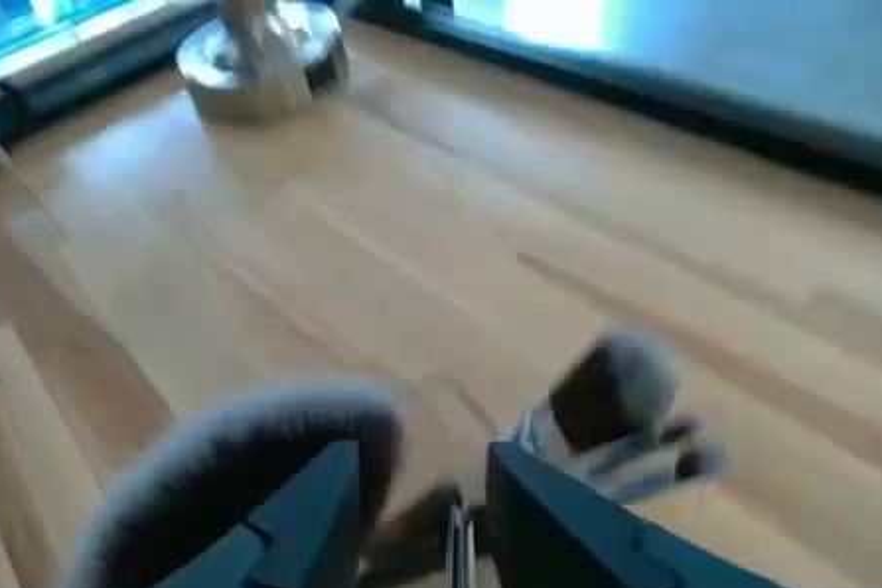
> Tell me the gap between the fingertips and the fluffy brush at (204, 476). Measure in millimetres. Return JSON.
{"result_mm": 42}
